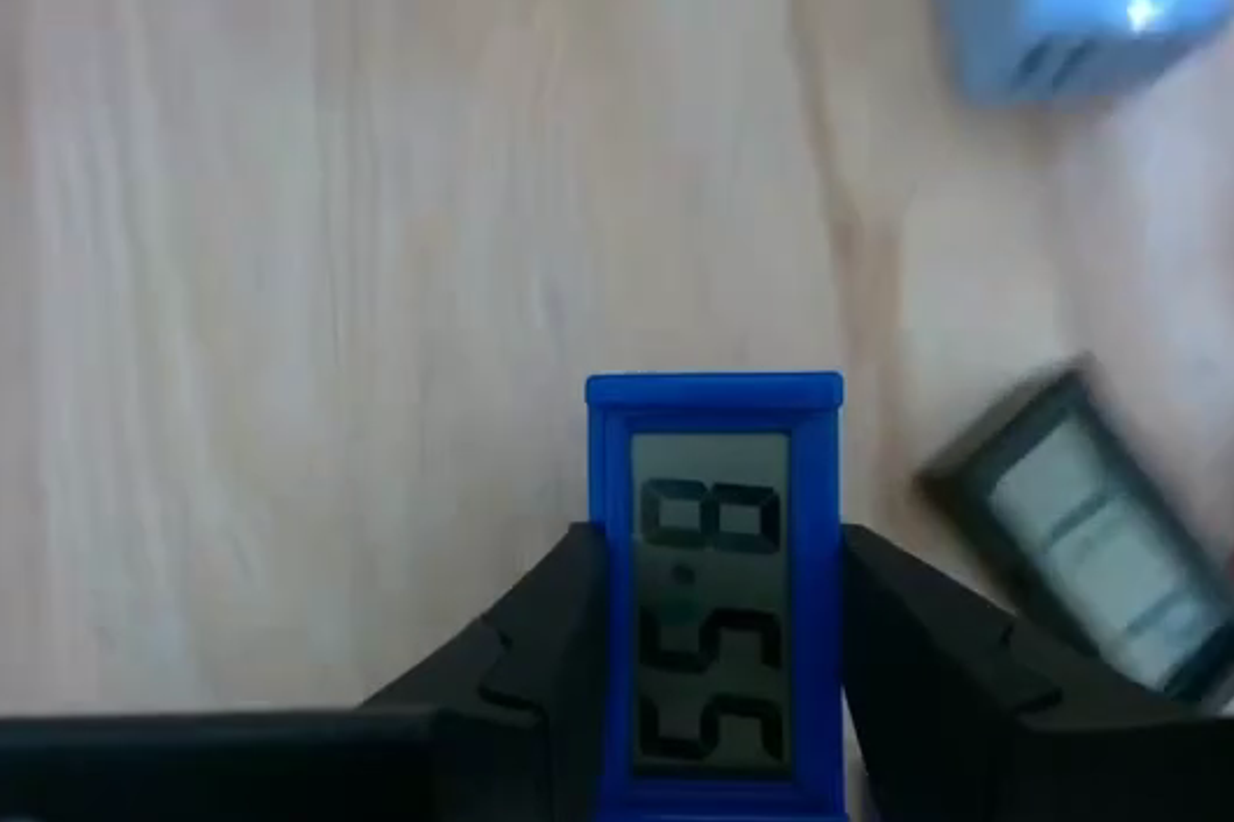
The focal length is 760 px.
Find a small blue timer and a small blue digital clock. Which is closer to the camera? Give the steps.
Small blue timer: pixel (1044, 47), depth ~ 14.4 cm
Small blue digital clock: pixel (713, 443), depth ~ 10.4 cm
Comparison: 10.4 < 14.4
Closer: small blue digital clock
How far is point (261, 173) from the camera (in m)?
0.143
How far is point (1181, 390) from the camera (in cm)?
16.8
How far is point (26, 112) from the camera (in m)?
0.138
